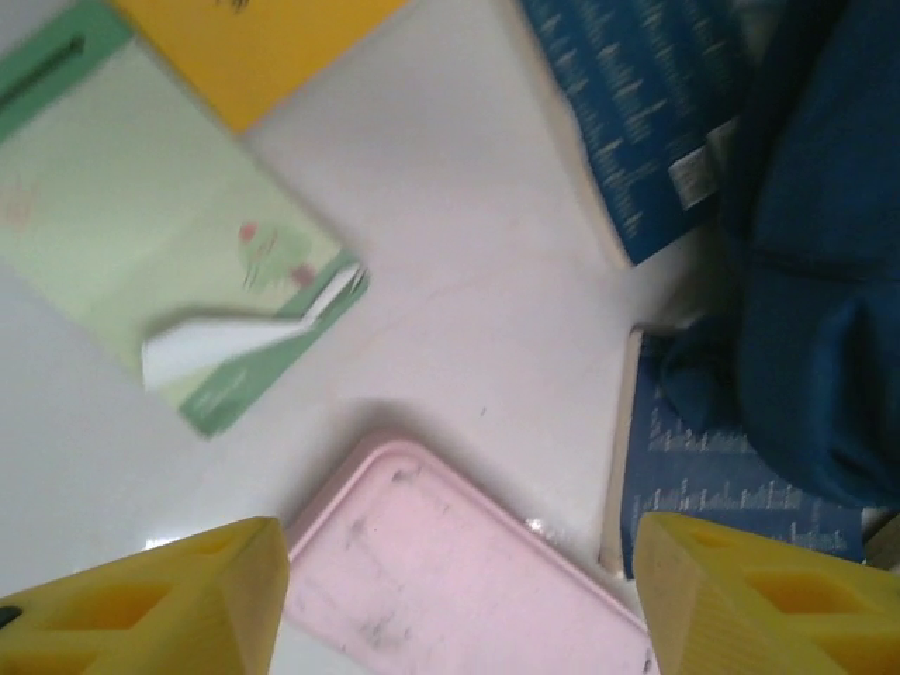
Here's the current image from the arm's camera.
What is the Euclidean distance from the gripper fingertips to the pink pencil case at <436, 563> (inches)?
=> 6.7 inches from the fingertips.
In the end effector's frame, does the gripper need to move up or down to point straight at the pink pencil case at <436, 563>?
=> Go down.
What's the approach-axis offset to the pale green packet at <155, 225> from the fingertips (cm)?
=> Close to 13.3 centimeters.
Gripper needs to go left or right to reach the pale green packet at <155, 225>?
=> Pretty sure it's left.
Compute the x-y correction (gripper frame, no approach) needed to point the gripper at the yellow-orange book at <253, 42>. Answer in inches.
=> It's 3.2 inches left and 3.1 inches up.
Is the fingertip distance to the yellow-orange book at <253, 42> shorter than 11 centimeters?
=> No.
